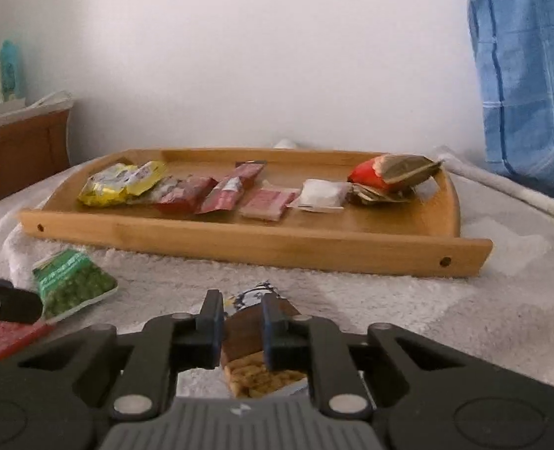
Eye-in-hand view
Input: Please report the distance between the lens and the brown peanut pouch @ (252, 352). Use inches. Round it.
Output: 5
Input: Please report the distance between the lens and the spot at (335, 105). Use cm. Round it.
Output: 62
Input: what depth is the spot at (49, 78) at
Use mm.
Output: 691
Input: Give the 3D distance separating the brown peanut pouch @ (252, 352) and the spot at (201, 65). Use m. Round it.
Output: 0.62
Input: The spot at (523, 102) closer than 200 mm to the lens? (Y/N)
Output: N
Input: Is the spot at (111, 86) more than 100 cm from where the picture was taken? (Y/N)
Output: N
